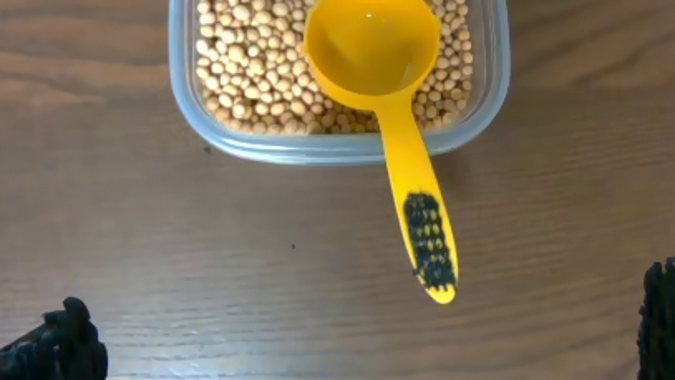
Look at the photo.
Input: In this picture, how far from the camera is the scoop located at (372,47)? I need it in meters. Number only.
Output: 0.266
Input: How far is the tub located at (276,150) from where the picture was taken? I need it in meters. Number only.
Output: 0.249
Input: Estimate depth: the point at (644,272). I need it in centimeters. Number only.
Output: 33.0
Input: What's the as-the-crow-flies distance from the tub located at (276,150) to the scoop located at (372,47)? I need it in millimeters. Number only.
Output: 72
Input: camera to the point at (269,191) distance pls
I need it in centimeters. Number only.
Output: 31.7
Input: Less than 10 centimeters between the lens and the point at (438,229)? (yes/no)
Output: No.
